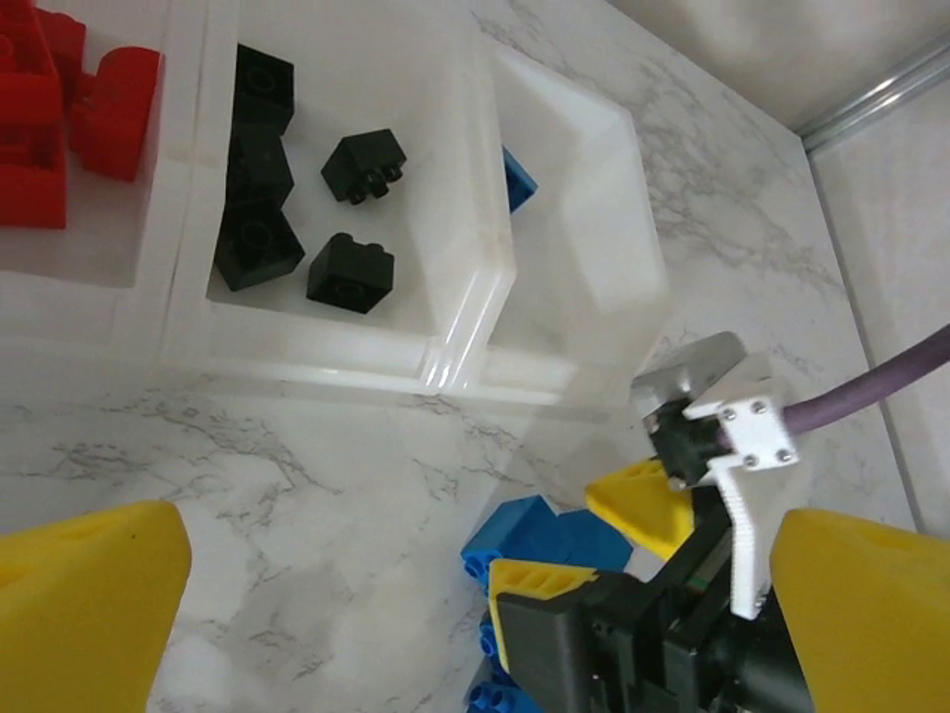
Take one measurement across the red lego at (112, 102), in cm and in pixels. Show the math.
Real size ≈ 5.2 cm
Edges: (97, 173), (124, 48)
Apparent size = √((124 - 97)² + (173 - 48)²) = 128 px
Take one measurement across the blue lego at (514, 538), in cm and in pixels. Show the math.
Real size ≈ 4.9 cm
Edges: (461, 555), (558, 525)
Apparent size = √((558 - 461)² + (555 - 525)²) = 102 px
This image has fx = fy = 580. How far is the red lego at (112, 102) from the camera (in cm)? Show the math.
Depth = focal length × real size / apparent size = 580 × 5.2 / 128 = 23.6 cm
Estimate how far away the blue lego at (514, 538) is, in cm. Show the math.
Depth = focal length × real size / apparent size = 580 × 4.9 / 102 = 27.9 cm
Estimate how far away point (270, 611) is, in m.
0.231
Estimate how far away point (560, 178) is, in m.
0.391
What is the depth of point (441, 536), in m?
0.283
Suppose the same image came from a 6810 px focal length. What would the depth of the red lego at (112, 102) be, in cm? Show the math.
Depth = focal length × real size / apparent size = 6810 × 5.2 / 128 = 276.7 cm
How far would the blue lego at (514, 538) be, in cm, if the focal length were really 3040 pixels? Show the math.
Depth = focal length × real size / apparent size = 3040 × 4.9 / 102 = 146.0 cm
